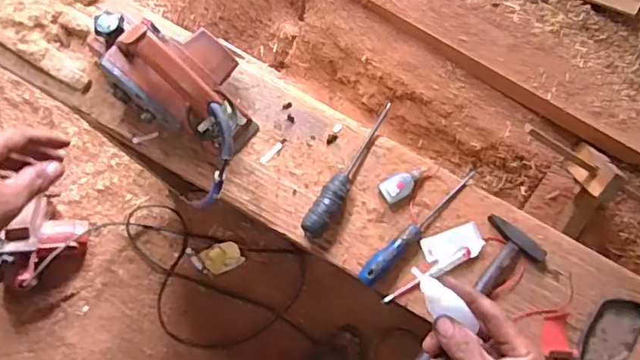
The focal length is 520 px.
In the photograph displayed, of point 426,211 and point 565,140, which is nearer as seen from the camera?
point 426,211

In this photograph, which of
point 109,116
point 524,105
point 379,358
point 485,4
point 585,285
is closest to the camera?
point 585,285

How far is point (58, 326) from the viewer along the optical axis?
4.592 ft

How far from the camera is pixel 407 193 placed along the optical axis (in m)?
0.73

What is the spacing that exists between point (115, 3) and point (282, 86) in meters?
0.31

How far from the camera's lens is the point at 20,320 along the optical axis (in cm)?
140.1

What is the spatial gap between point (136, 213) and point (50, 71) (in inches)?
25.83

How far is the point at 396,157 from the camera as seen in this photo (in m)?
0.77

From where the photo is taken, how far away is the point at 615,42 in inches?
37.89

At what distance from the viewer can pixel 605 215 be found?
86.5 cm

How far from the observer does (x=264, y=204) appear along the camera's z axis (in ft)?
2.50

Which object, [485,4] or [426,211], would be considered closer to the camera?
[426,211]

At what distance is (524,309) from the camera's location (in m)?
0.70

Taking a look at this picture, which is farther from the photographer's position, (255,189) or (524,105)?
(524,105)

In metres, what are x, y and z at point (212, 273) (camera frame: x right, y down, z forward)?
(-0.272, 0.236, 1.408)

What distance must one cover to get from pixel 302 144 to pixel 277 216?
0.11 m

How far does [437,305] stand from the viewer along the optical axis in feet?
1.45

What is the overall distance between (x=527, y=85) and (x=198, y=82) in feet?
1.80

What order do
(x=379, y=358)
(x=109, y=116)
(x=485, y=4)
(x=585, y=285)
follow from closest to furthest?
(x=585, y=285) → (x=109, y=116) → (x=485, y=4) → (x=379, y=358)

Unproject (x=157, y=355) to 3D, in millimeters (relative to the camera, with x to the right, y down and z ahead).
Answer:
(-396, 431, 1384)

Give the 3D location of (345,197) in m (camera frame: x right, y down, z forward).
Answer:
(0.038, 0.023, 0.739)

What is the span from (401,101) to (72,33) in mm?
557

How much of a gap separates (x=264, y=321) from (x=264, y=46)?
0.70 meters
